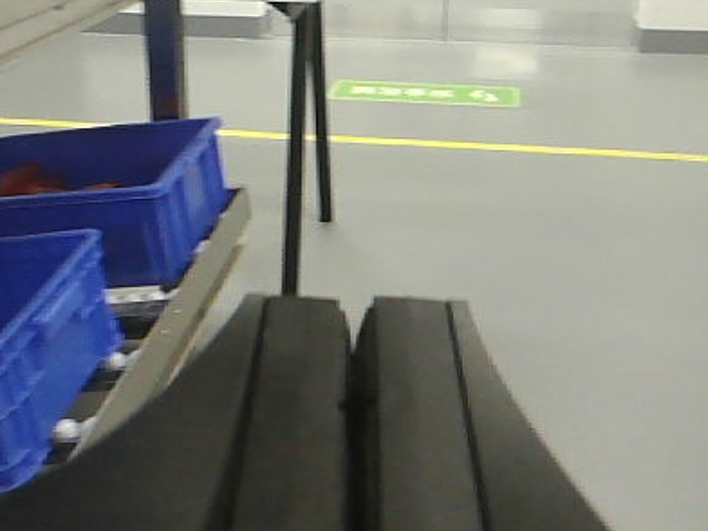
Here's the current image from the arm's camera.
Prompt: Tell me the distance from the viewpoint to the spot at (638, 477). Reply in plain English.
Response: The depth is 1.55 metres.

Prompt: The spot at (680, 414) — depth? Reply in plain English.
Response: Close to 1.70 metres.

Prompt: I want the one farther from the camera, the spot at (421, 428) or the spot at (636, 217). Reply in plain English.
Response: The spot at (636, 217) is further.

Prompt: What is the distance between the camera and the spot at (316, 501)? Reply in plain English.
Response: 0.09 metres or so.

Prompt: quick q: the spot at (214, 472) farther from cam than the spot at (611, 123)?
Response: No.

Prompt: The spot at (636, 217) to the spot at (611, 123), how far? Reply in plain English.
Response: That's roughly 0.85 metres.

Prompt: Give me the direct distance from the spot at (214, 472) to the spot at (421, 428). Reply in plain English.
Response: Around 0.02 metres, point to point.

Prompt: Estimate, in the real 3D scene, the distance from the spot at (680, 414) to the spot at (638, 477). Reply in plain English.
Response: It comes to 0.21 metres.

